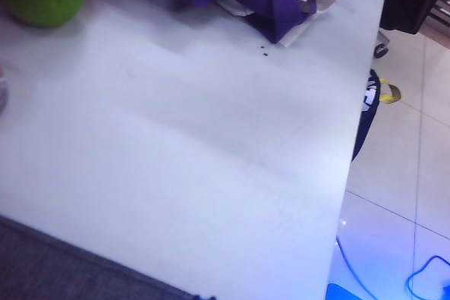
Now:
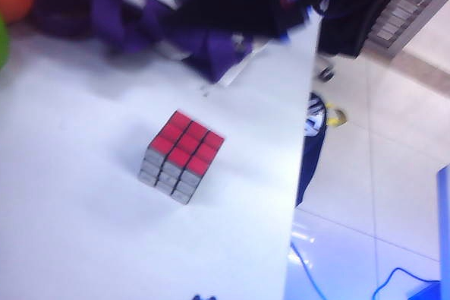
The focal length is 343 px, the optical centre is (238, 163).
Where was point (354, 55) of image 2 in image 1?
[414, 30]
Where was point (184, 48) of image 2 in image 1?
[249, 4]
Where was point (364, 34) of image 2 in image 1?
[427, 9]
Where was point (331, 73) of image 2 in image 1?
[386, 48]
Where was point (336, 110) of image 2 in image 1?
[390, 85]
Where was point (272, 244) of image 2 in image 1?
[324, 207]
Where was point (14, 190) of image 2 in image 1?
[86, 130]
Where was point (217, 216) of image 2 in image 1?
[271, 175]
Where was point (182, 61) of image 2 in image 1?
[245, 18]
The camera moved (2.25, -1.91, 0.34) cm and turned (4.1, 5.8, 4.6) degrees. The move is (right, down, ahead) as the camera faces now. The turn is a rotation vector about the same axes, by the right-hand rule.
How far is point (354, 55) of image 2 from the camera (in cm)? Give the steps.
Same point in image 1: (414, 30)
Lens distortion: small
Without the rotation = (414, 30) rotated by (-4.1, -5.8, -4.6) degrees = (359, 51)
Shift in x = 359 − 354 = 5 px, too small to triangulate
Depth ≈ 137.6 cm
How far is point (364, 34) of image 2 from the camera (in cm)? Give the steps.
Same point in image 1: (427, 9)
Lens distortion: small
Without the rotation = (427, 9) rotated by (-4.1, -5.8, -4.6) degrees = (369, 32)
Shift in x = 369 − 364 = 5 px, too small to triangulate
Depth ≈ 131.7 cm
